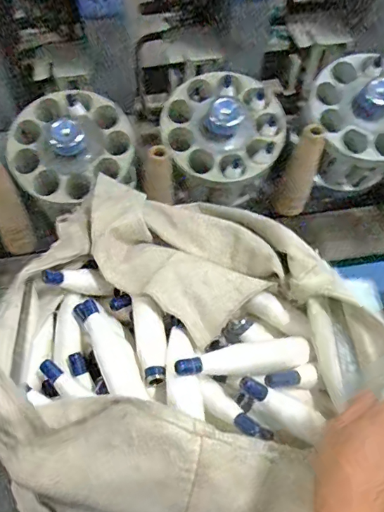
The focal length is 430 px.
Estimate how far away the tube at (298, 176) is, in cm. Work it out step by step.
Opposite edges: (318, 125), (283, 216)
Real size ~ 21.3 cm
Size in the image = sqrt((318 - 283)**2 + (216 - 125)**2) = 97 px
Depth = focal length * real size / size in the image = 430 * 21.3 / 97 = 94.4 cm
